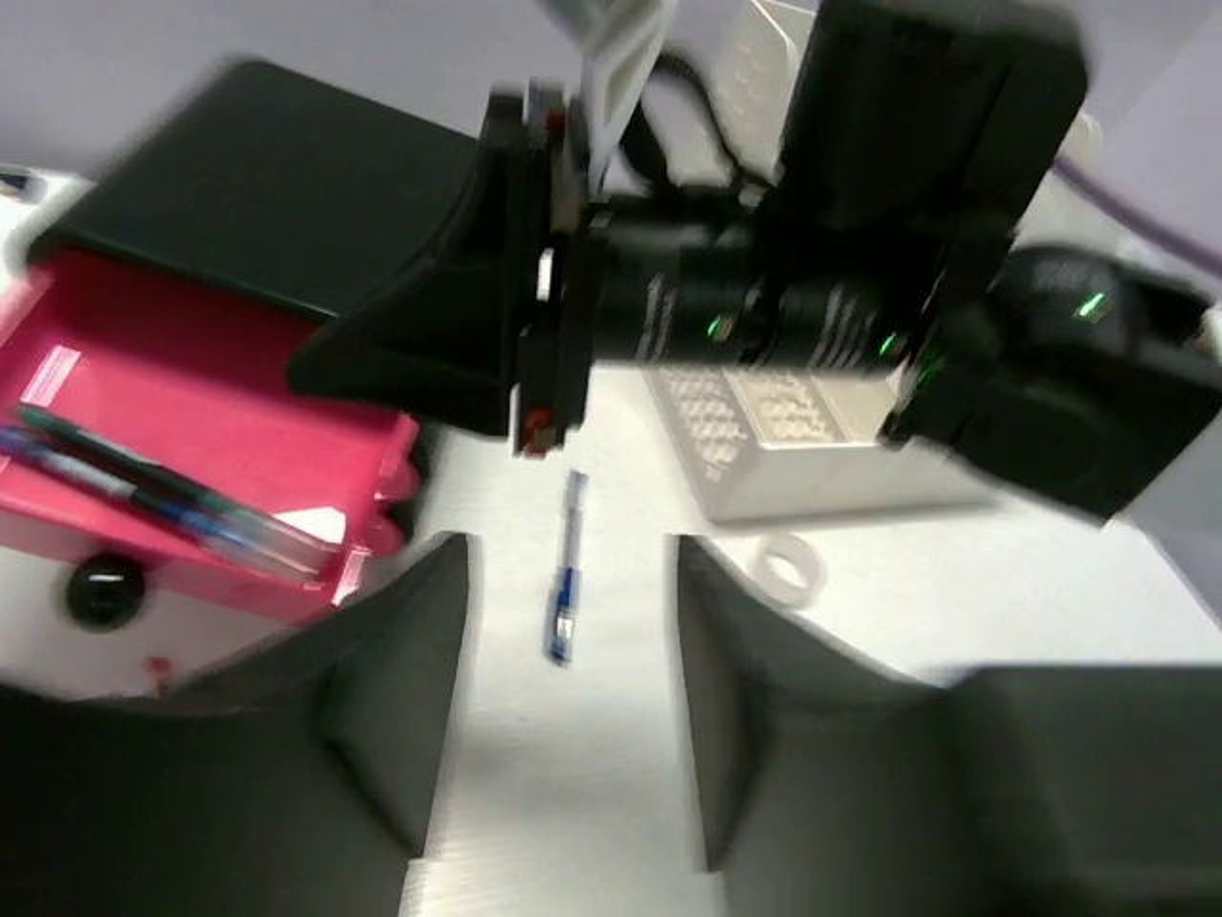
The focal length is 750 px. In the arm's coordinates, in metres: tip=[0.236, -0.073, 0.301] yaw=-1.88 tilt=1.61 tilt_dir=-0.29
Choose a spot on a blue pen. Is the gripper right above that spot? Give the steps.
Blue pen: at (558, 644)
Where the gripper would land: (379, 882)
Gap right in the image: about 0.083 m
Gap up in the image: about 0.139 m
Image right, in the arm's axes = (cos(yaw), sin(yaw)) = (cos(-1.88), sin(-1.88)) = (-0.304, -0.953)
Image up, in the arm's axes = (-sin(yaw), cos(yaw)) = (0.953, -0.304)
Move = gap right * image right + gap up * image up = 0.083 * (-0.304, -0.953) + 0.139 * (0.953, -0.304) = (0.107, -0.121) m
Goal = tip + move = (0.236, -0.073) + (0.107, -0.121) = (0.343, -0.194) m
Distance to move = sqrt(0.107^2 + (-0.121)^2) = 0.162 m
Lined up (within 0.02 m)? 0.162 >= 0.02, so no
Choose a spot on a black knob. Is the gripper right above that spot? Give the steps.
Black knob: at (104, 597)
Where the gripper would land: (379, 882)
Gap right in the image: about -0.133 m
Gap up in the image: about 0.064 m
Image right, in the arm's axes = (cos(yaw), sin(yaw)) = (cos(-1.88), sin(-1.88)) = (-0.304, -0.953)
Image up, in the arm's axes = (-sin(yaw), cos(yaw)) = (0.953, -0.304)
Move = gap right * image right + gap up * image up = -0.133 * (-0.304, -0.953) + 0.064 * (0.953, -0.304) = (0.101, 0.107) m
Goal = tip + move = (0.236, -0.073) + (0.101, 0.107) = (0.337, 0.034) m
Distance to move = sqrt(0.101^2 + 0.107^2) = 0.147 m
Lined up (within 0.02 m)? 0.147 >= 0.02, so no
